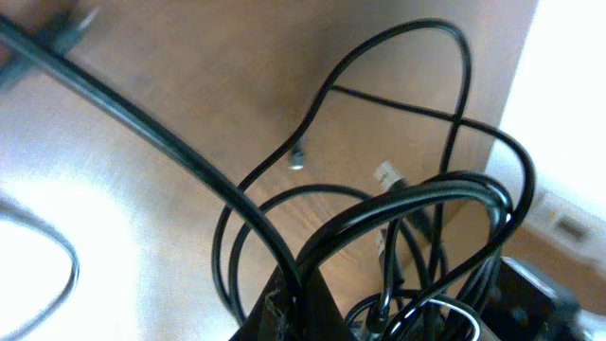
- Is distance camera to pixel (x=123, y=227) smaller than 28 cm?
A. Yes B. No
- A
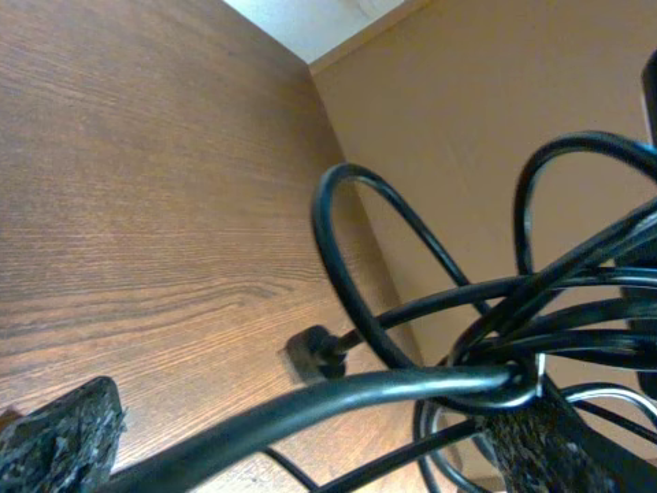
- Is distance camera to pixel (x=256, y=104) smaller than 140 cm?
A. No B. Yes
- B
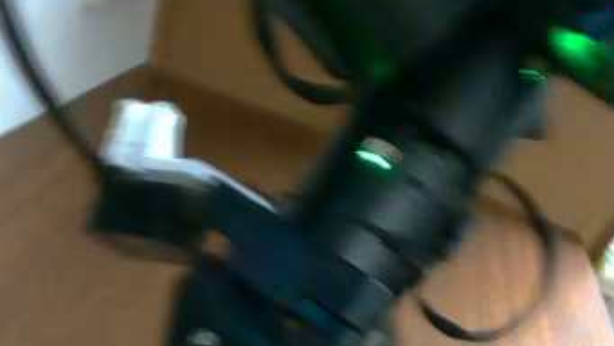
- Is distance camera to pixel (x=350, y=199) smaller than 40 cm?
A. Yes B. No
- A
